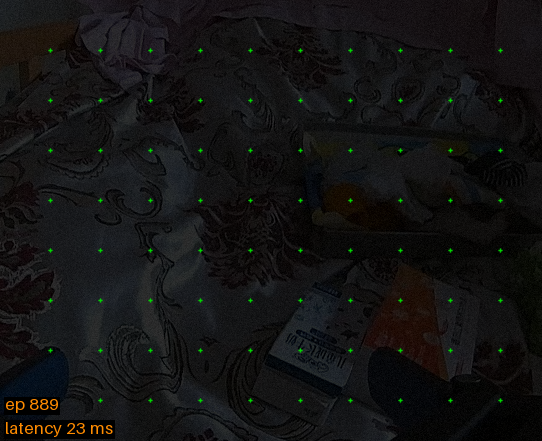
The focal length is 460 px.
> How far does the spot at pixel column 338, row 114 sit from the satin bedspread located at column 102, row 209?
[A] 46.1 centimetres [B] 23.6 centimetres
[A]
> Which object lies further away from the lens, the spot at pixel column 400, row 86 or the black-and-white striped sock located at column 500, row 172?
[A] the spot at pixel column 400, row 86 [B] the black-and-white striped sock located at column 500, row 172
[A]
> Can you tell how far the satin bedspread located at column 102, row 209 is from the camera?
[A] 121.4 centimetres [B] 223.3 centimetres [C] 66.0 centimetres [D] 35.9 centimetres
[D]
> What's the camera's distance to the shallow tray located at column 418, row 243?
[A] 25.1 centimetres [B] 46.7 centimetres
[B]
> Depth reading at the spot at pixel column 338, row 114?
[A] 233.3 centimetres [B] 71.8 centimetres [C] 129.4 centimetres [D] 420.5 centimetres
[B]
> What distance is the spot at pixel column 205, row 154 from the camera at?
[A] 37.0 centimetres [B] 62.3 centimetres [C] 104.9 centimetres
[B]
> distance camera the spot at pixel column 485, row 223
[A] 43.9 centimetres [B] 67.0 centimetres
[A]
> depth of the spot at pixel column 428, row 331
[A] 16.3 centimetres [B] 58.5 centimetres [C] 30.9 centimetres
[C]
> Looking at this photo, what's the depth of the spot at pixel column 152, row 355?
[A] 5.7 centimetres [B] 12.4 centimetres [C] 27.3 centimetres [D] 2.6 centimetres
[C]
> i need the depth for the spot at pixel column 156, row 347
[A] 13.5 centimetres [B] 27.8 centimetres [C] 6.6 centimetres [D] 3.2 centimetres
[B]
